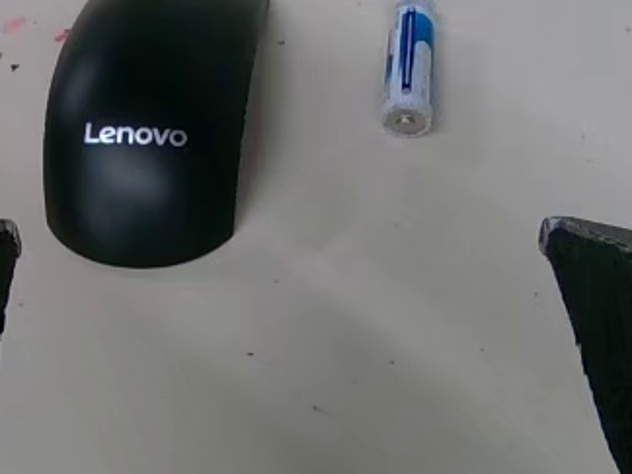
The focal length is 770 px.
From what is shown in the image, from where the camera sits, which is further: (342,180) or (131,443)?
(342,180)

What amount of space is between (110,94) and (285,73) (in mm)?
60

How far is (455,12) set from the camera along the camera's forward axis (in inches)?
9.55

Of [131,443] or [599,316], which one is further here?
[131,443]

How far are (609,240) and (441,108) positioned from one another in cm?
13.4

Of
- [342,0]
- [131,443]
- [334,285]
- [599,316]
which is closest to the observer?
[599,316]

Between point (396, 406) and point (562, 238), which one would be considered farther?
point (396, 406)

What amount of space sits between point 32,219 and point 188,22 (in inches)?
2.73

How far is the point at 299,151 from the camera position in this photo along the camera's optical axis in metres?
0.21

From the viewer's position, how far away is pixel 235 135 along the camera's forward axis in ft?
0.63

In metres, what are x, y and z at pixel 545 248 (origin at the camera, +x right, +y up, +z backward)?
(0.030, -0.001, -0.105)

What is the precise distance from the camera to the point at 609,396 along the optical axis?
0.306ft

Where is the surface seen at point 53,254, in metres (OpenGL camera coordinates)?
(-0.069, -0.005, -0.191)

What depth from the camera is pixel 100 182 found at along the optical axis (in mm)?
182

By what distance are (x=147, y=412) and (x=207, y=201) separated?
53mm

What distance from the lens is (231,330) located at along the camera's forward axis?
0.18 metres

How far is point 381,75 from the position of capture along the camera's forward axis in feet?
0.74

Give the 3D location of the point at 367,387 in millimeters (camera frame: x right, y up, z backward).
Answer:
(11, -33, -175)

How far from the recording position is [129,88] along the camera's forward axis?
0.19 meters

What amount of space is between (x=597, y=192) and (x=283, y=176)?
0.08 m

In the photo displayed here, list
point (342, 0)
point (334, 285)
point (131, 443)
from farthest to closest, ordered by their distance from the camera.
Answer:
point (342, 0) → point (334, 285) → point (131, 443)

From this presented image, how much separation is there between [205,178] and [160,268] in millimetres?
26

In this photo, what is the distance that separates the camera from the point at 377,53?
0.761ft
